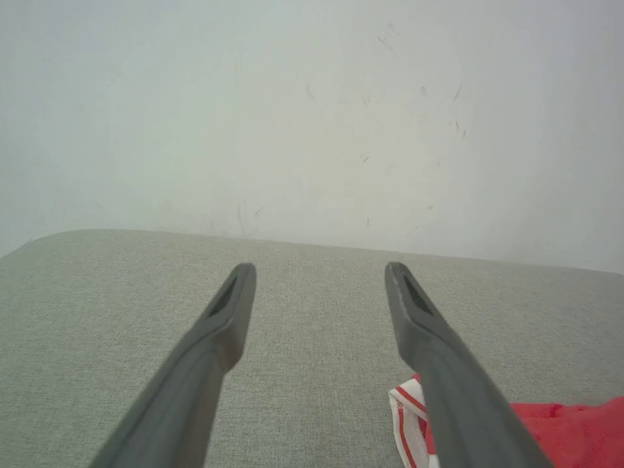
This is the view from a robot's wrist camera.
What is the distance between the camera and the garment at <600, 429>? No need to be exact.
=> Approximately 21 centimetres.
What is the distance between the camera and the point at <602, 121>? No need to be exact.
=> Approximately 59 centimetres.
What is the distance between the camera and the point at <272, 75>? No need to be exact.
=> Approximately 58 centimetres.
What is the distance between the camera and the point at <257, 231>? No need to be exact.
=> Approximately 70 centimetres.
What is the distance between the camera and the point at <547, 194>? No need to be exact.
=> Approximately 65 centimetres.
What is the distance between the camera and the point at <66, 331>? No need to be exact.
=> Approximately 29 centimetres.
